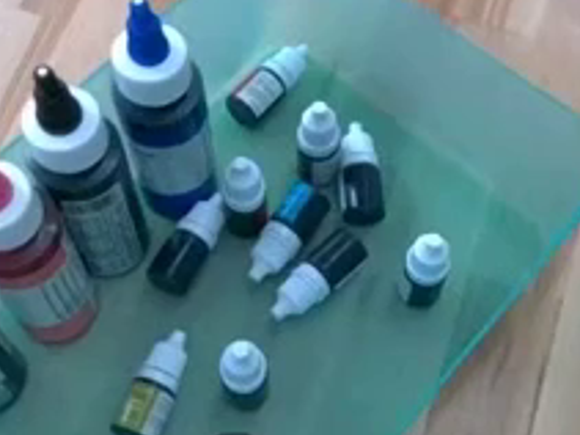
Input: please estimate depth for the surface at (x=504, y=169)
(Unit: mm) Leave out the unit.
Output: 419
Input: please estimate depth for the surface at (x=188, y=238)
(Unit: mm) Leave out the unit.
Output: 386
Input: What's the distance from my viewpoint to the surface at (x=81, y=105)? (Unit: mm) Leave out the unit.
Output: 321
Input: what depth is the surface at (x=130, y=282) at
(Unit: mm) Leave out the unit.
Output: 395
